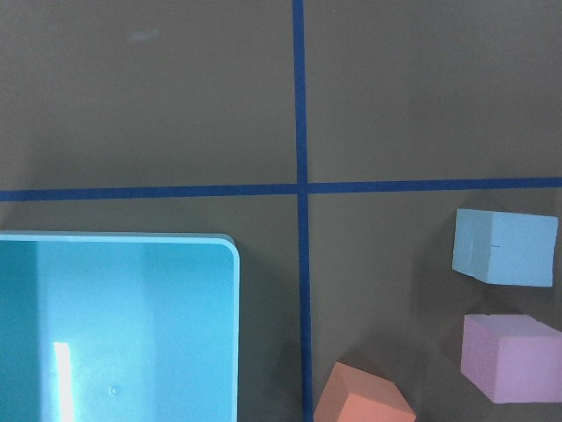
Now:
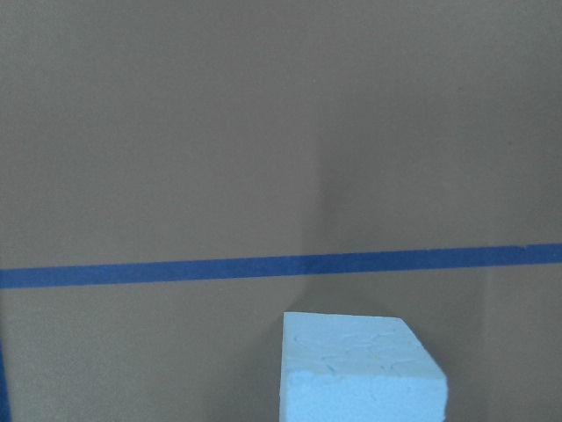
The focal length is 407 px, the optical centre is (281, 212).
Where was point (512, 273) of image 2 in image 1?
out of view
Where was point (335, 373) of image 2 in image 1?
[512, 214]
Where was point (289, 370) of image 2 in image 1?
[492, 214]
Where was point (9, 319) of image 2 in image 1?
[314, 210]
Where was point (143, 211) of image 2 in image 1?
[390, 153]
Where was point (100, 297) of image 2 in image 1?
[364, 199]
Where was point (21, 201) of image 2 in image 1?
[328, 146]
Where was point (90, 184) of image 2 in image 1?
[364, 138]
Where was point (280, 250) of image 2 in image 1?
[457, 176]
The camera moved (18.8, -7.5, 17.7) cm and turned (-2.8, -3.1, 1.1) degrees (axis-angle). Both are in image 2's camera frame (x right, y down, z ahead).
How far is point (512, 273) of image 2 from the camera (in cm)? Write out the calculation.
Same point in image 1: out of view, so can't triangulate
Depth by eye: about 20.2 cm
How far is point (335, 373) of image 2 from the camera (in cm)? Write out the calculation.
Same point in image 1: (512, 214)
Lens distortion: small
Without the rotation = (512, 214) rotated by (2.8, 3.1, -1.1) degrees = (542, 189)
Disparity in x = 542 - 335 = 207 px
Pixels from centre = 542 - 281 = 261 px
Depth = (focal length * move right - pixels from centre * move ahead) / disparity = (407 * 18.8 - 261 * 17.7) / 207 = (7651.6 - 4619.7) / 207 = 3031.9 / 207 = 14.6 cm
